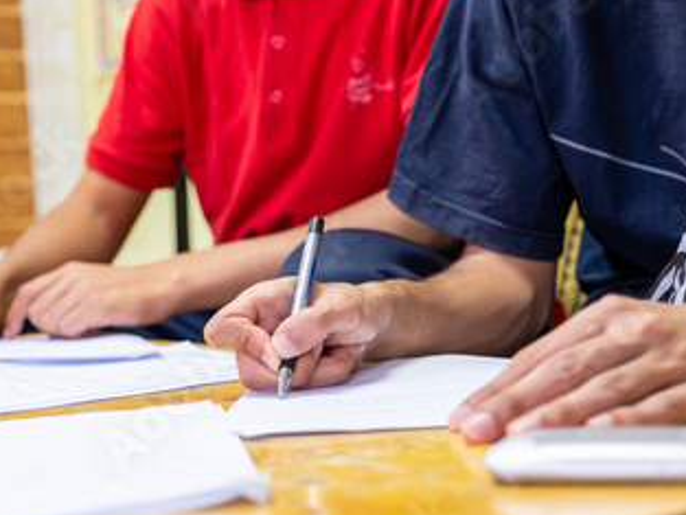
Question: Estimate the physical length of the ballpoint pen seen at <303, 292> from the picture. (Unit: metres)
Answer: approximately 0.133 metres

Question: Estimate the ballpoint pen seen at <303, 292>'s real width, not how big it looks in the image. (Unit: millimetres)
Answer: approximately 10 millimetres

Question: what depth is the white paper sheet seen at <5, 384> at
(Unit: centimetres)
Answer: approximately 118.5 centimetres

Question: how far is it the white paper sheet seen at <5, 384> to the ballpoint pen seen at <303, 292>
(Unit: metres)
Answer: approximately 0.246 metres

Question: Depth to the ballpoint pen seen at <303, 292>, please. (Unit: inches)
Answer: approximately 44.1 inches

